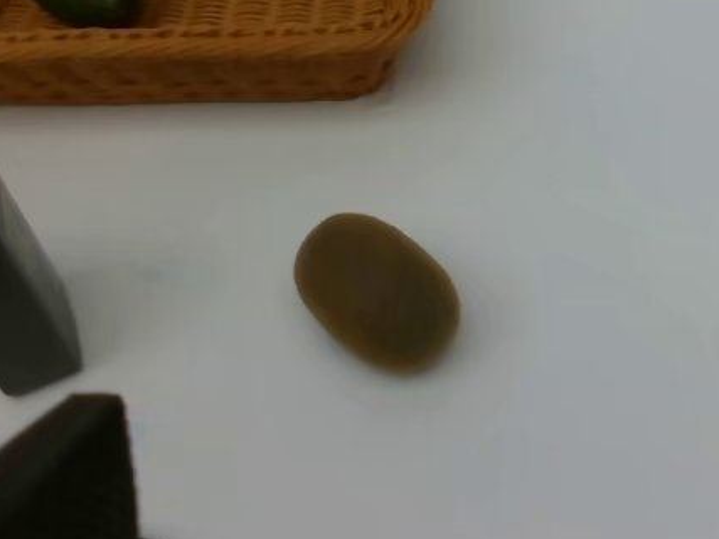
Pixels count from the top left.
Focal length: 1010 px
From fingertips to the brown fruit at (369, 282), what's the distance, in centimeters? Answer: 31.1 cm
